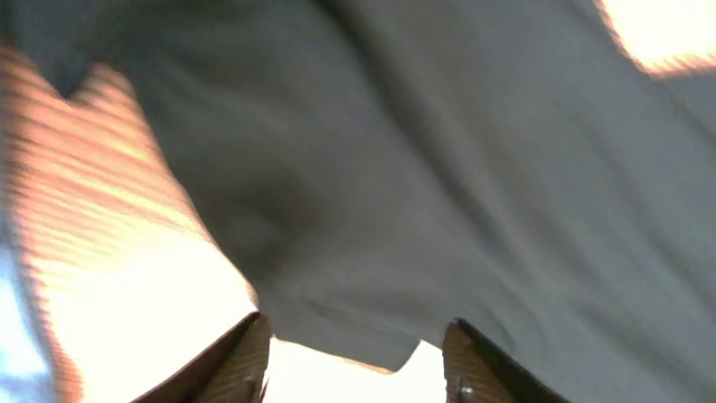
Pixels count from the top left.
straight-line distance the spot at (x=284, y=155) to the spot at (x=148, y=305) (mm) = 100
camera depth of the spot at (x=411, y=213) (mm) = 185
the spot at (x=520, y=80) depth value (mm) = 176
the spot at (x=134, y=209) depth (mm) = 163
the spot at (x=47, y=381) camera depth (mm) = 171
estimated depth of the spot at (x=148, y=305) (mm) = 176
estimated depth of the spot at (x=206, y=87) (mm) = 155
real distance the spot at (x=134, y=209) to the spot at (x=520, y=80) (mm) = 191
